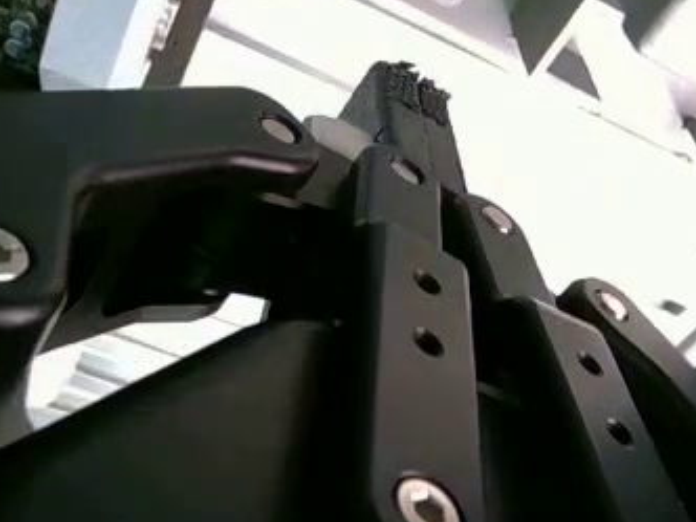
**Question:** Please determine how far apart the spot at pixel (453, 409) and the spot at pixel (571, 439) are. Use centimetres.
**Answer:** About 1.7 centimetres

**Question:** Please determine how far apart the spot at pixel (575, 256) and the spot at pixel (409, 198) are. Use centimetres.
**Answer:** About 33.1 centimetres

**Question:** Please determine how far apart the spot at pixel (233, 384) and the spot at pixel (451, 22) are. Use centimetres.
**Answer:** About 29.7 centimetres

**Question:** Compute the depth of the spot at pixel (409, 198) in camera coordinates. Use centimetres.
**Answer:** About 12.3 centimetres

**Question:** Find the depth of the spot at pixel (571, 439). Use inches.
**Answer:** About 3.6 inches

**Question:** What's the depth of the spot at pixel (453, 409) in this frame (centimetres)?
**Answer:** About 8.4 centimetres

